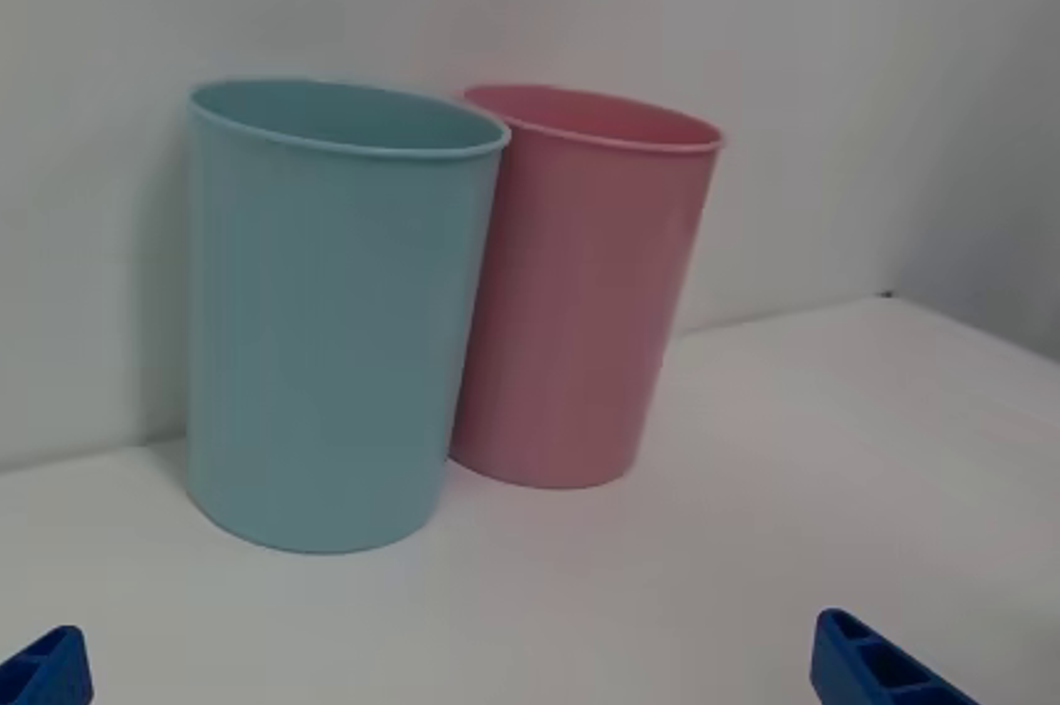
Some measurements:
Prompt: Locate the light blue bin near (333, 276) first; is the pink bin near (589, 232) on its left or right side in the image?
Response: Right

Prompt: Is the light blue bin near (333, 276) narrow enough for the fingers, given they open to 7.2 centimetres? True or false?
Response: False

